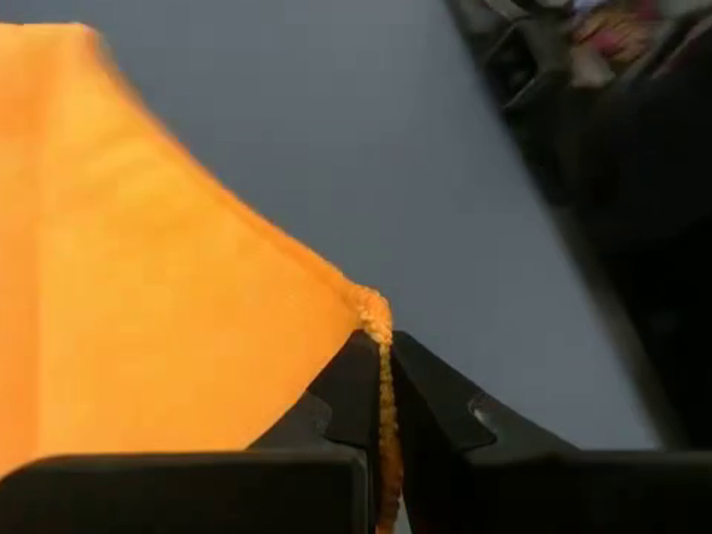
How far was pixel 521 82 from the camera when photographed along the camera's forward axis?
331 mm

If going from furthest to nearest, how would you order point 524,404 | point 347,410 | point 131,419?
1. point 524,404
2. point 131,419
3. point 347,410

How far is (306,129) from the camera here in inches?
11.58

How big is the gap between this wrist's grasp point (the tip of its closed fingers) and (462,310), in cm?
17.4

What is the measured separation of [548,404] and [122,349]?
21.7 cm

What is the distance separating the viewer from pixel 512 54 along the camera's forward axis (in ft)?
1.12

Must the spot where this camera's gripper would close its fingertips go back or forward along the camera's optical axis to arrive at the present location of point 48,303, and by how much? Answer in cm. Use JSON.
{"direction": "forward", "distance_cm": 6.7}

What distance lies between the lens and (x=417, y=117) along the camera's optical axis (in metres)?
0.33

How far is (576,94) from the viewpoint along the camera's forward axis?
12.58 inches

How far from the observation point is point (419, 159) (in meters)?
0.31

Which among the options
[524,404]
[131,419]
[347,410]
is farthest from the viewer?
[524,404]

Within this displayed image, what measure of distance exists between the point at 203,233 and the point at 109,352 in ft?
0.20

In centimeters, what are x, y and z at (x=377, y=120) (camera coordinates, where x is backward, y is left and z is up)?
(-31.5, -1.4, 9.5)

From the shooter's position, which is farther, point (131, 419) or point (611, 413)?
point (611, 413)

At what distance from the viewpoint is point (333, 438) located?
2.40 inches

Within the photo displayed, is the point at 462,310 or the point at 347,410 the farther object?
the point at 462,310

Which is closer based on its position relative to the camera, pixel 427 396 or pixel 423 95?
pixel 427 396

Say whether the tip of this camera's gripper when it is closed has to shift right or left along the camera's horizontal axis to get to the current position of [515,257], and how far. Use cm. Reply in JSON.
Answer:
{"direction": "right", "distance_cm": 9.3}

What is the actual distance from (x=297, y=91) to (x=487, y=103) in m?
0.14

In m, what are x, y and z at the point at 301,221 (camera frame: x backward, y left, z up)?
(-0.266, 0.030, 0.025)

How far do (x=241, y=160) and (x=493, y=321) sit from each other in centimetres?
17.0

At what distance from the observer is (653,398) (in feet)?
0.95

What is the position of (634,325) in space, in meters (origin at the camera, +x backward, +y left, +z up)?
(-0.310, -0.176, -0.037)

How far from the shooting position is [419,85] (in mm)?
340

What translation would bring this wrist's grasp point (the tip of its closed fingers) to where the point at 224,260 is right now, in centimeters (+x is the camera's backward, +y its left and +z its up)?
(-8.8, 6.0, 2.3)

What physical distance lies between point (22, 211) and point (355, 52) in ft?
0.77

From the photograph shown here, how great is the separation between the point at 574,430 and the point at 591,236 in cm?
13.4
